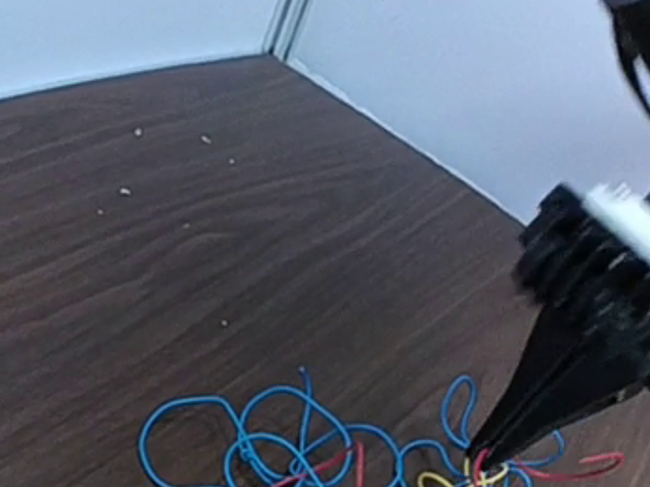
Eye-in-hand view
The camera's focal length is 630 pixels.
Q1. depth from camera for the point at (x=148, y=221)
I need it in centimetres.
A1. 42.0

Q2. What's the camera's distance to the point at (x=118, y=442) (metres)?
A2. 0.282

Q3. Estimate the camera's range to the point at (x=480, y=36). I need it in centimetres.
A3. 64.2

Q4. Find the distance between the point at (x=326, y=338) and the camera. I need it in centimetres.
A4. 38.8

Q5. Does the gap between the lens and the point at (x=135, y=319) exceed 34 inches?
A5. No.

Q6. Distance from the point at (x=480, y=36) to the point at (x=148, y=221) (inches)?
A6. 16.4

